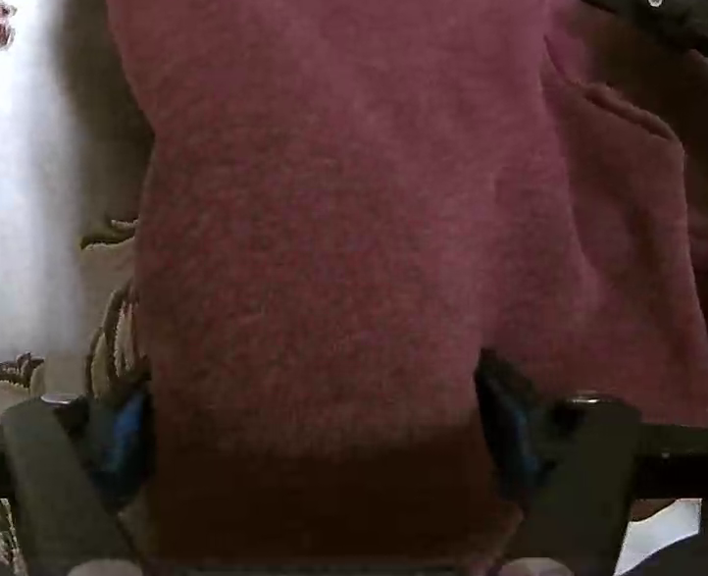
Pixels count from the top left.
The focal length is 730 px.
[request] Determine whether the spot at pixel (504,58) is positioned farther from the camera than the spot at pixel (171,363). True or false?
[reply] true
[request] How far away does the spot at pixel (126,103) sit from the point where this was shot?
[reply] 19.3 centimeters
[request] Tell me the distance from the viewpoint to the spot at pixel (407,446).
[reply] 13.6 centimeters
